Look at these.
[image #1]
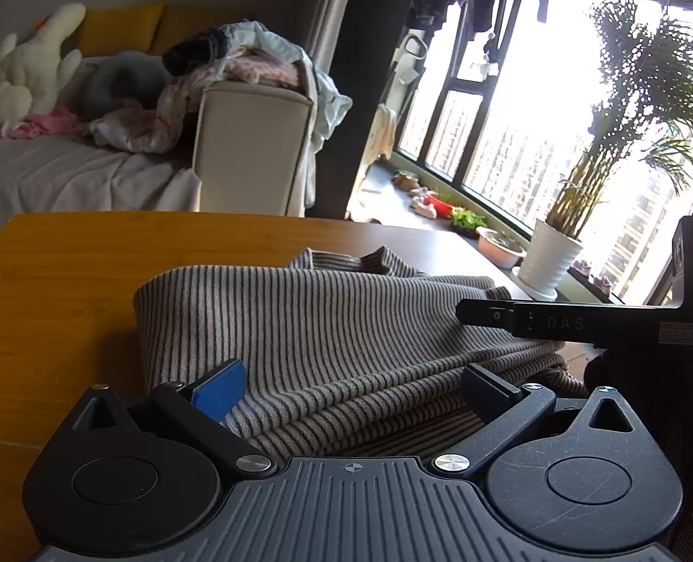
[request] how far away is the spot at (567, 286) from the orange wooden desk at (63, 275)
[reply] ~216.1 cm
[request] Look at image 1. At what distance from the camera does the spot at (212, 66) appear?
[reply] ~56.0 cm
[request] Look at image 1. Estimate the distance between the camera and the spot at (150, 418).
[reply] ~8.2 cm
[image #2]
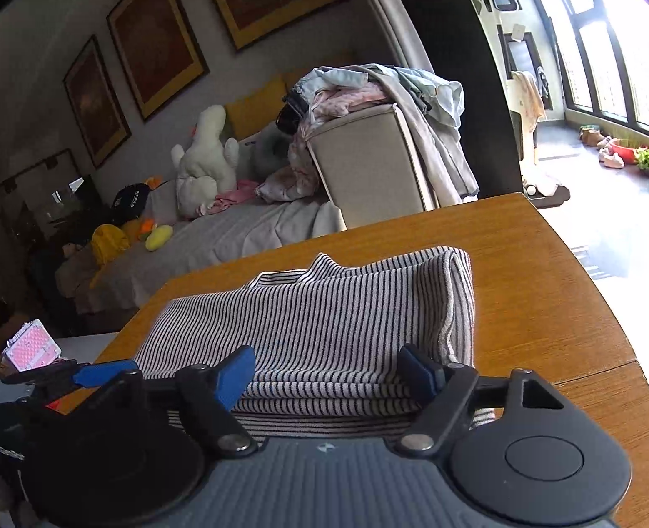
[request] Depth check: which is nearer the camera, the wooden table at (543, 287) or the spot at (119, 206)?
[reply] the wooden table at (543, 287)
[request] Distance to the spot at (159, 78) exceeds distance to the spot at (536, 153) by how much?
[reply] ~34.8 cm
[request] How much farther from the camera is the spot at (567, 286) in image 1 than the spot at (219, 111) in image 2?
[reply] 25.7 cm
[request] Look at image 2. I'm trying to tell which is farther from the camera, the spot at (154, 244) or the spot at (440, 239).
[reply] the spot at (154, 244)
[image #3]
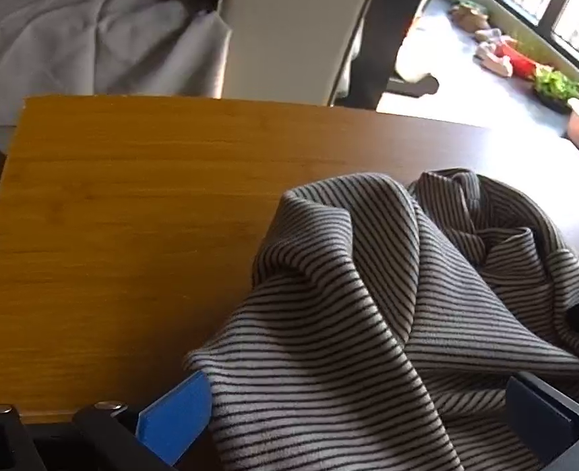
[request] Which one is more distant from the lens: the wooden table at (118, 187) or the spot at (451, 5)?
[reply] the spot at (451, 5)
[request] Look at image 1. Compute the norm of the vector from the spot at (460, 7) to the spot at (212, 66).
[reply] ~301.3 cm
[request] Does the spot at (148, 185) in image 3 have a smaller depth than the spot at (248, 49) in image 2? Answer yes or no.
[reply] yes
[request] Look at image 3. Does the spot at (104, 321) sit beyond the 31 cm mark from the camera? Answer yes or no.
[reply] no
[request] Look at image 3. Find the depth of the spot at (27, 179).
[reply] ~29.0 cm
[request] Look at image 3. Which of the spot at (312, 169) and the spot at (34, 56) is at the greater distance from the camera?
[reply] the spot at (34, 56)
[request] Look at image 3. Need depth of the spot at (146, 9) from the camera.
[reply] ~70.7 cm
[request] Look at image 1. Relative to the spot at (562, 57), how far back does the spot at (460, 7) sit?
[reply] ~60.3 cm
